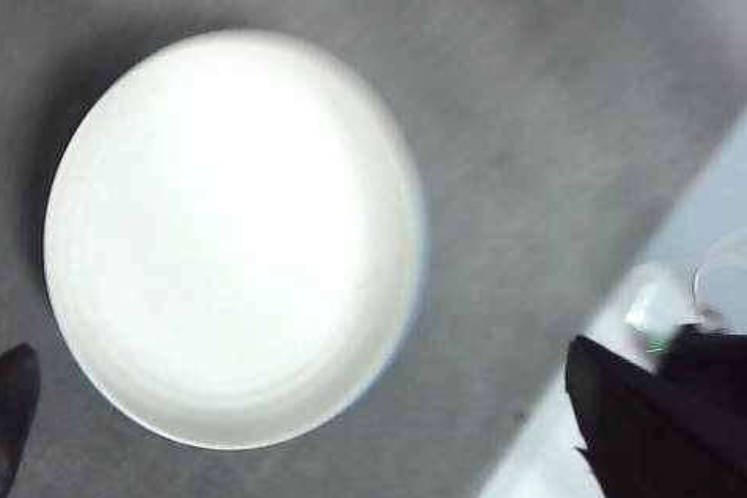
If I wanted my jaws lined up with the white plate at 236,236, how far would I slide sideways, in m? I'd say 0.037 m to the left.
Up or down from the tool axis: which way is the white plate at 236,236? The gripper should go down.
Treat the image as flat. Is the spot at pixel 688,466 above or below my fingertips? The spot at pixel 688,466 appears below the fingertips in the image.
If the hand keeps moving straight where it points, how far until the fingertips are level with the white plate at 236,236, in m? Roughly 0.235 m.
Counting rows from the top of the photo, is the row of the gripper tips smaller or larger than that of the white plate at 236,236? The row number is larger for the gripper tips.
